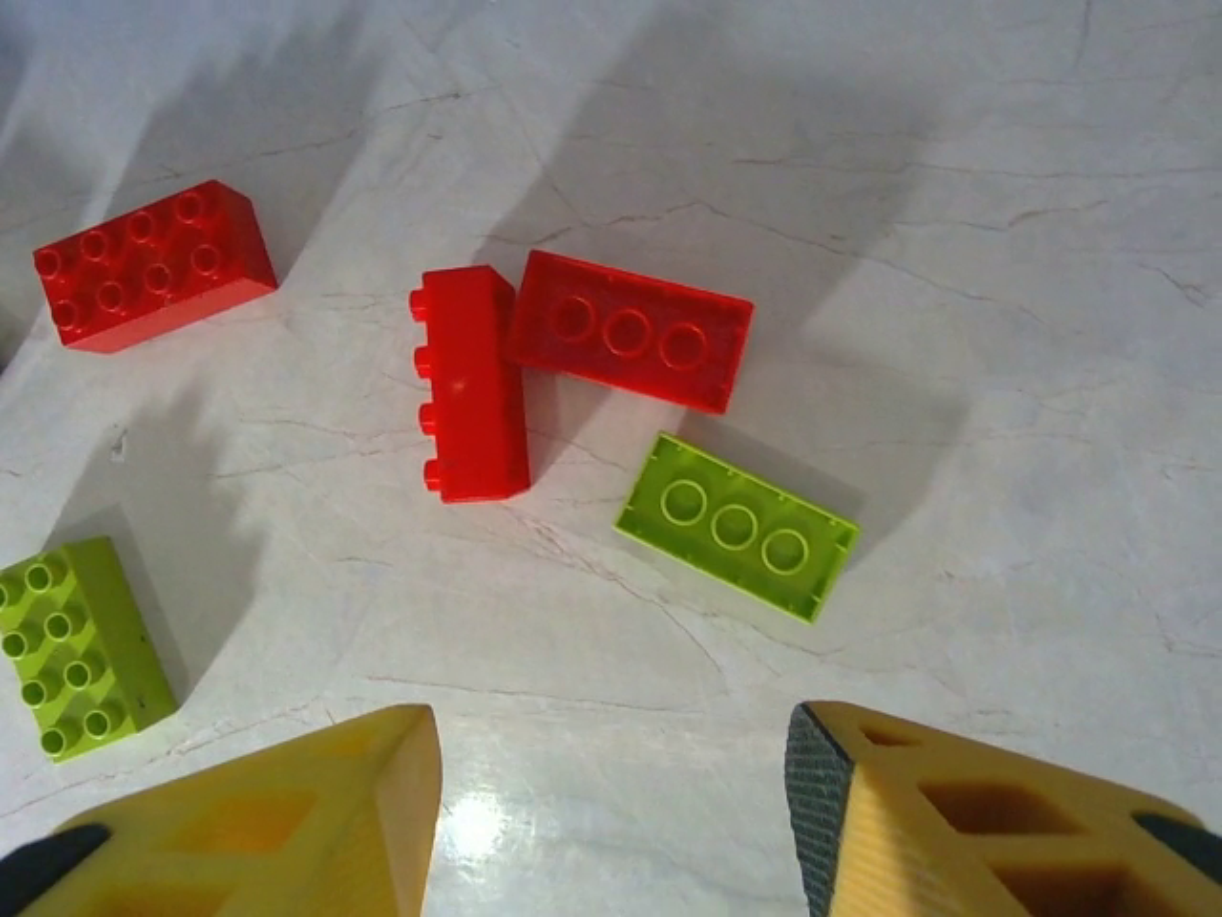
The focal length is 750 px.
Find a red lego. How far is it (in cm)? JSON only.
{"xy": [180, 258], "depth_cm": 22.2}
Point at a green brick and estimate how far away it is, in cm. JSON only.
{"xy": [701, 511], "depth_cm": 21.6}
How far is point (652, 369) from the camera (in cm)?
20.7
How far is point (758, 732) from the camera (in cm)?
22.8
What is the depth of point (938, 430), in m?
0.220
